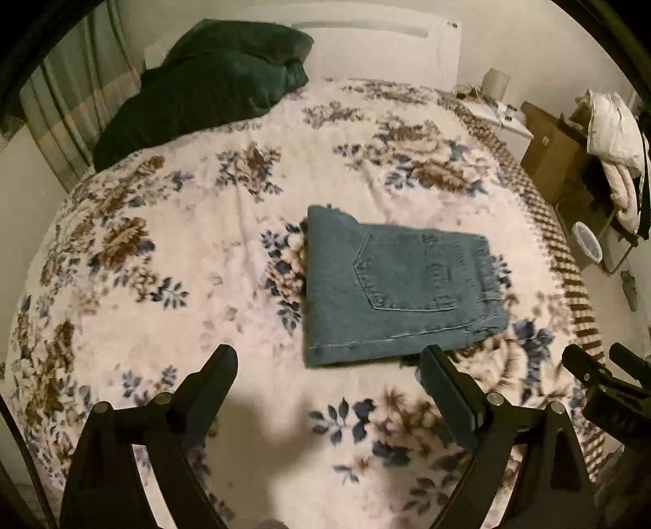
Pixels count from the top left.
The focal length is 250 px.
nearer of the floral blanket at (163, 244) and the surface at (228, 433):
The surface at (228, 433)
the surface at (256, 148) range from camera:
576 millimeters
depth at the surface at (397, 167):
526 millimeters
the surface at (374, 315) camera range:
314 millimeters
Euclidean distance the surface at (532, 339) to the floral blanket at (163, 244):
717 millimeters
